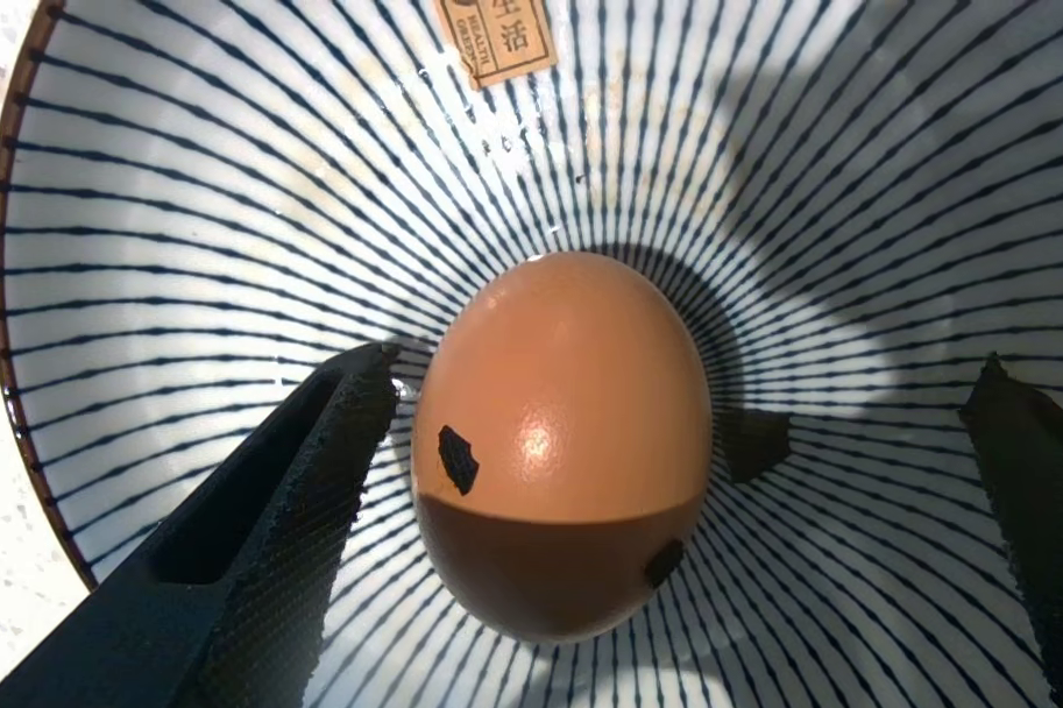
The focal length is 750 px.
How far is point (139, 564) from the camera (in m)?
0.08
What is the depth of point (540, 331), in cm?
9.0
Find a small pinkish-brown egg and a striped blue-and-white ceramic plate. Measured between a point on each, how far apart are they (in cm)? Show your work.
Small pinkish-brown egg: pixel (564, 444), depth: about 8.7 cm
Striped blue-and-white ceramic plate: pixel (210, 175), depth: about 11.1 cm
Gap in the image plane: about 6.7 cm
Depth gap = 11.1 - 8.7 = 2.4 cm
Straight-line distance = sqrt(gap in the image plane^2 + depth gap^2) = sqrt(6.7^2 + 2.4^2) = 7.1 cm
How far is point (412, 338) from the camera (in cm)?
12.7
